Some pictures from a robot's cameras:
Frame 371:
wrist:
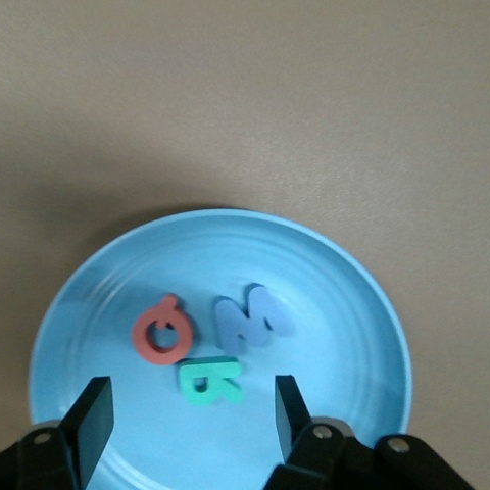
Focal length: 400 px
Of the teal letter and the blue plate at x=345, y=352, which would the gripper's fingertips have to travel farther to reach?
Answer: The blue plate.
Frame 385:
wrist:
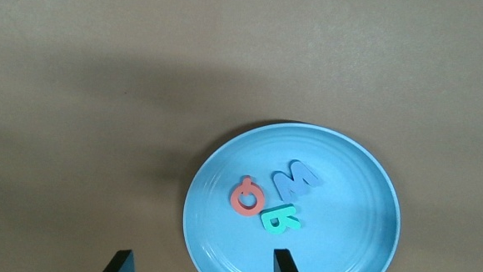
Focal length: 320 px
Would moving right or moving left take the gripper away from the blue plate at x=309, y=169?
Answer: Left.
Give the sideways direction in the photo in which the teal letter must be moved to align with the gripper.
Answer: Left.
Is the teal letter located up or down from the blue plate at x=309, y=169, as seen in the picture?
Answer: Down.
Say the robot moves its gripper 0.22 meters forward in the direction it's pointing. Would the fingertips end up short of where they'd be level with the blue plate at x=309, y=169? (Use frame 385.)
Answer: No.
